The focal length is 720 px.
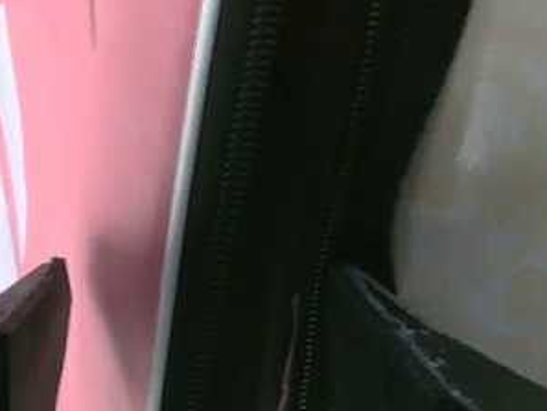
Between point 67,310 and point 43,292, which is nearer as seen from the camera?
point 43,292

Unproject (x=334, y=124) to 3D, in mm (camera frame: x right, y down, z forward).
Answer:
(10, -14, 125)

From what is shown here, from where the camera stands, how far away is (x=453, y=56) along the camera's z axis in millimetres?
129

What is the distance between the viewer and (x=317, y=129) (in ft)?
0.407

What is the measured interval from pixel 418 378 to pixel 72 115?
4.03 inches

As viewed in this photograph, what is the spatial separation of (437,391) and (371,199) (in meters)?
0.057

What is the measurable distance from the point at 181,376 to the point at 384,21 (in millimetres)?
72

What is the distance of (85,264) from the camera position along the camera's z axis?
160mm

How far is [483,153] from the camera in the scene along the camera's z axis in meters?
0.129

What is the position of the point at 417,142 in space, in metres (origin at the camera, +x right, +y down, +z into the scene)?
(0.027, -0.012, 0.137)

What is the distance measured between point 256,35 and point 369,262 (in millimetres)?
55

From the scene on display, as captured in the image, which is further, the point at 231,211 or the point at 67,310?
the point at 67,310

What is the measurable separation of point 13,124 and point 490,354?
0.423 feet

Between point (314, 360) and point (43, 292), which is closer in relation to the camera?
point (43, 292)

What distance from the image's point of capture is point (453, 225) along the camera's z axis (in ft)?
0.446

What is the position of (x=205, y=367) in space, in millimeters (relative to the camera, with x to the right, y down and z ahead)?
(-13, 30, 132)

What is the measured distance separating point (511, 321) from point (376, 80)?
4.9 centimetres

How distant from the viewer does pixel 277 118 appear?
0.118 metres

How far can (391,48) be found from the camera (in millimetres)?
125

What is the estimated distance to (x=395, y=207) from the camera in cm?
14.3

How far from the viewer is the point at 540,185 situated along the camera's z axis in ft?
0.407
